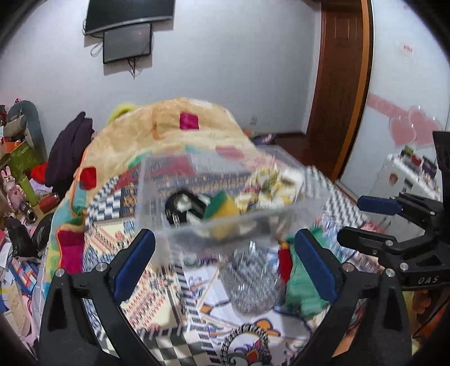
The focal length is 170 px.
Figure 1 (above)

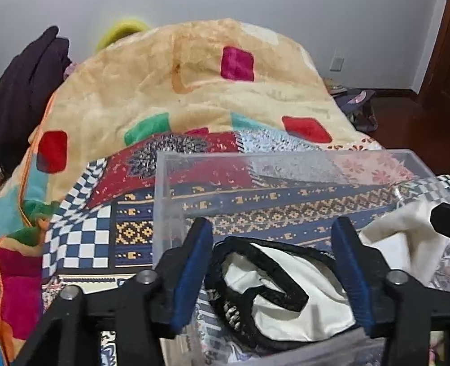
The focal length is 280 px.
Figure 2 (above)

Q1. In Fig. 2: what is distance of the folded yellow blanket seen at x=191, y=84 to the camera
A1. 58.5 centimeters

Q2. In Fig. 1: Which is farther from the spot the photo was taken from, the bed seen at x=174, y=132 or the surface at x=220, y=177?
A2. The bed seen at x=174, y=132

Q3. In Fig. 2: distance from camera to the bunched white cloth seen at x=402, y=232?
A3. 19.7 centimeters

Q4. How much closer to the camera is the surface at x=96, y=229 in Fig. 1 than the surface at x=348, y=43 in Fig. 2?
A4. 128.4 centimeters

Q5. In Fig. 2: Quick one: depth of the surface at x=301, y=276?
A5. 20.2 centimeters

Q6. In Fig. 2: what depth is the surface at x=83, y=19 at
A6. 109.7 centimeters

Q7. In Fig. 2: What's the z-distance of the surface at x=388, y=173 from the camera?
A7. 27.3 centimeters

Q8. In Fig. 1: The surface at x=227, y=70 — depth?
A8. 137.9 centimeters

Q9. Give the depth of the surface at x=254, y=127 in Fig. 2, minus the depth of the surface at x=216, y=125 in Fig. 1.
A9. -30.5 centimeters

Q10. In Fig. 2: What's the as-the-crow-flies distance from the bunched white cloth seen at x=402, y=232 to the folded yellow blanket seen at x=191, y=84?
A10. 52.0 centimeters

